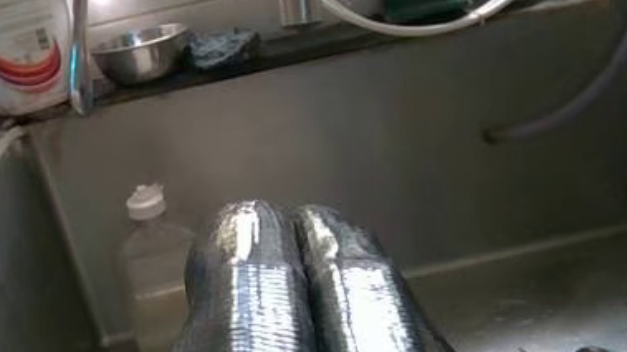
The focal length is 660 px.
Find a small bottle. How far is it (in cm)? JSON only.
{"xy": [156, 248], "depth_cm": 51.3}
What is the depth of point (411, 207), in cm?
59.9
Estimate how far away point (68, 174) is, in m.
0.56
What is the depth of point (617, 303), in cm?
53.5
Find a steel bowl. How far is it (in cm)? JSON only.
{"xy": [141, 57], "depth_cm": 52.6}
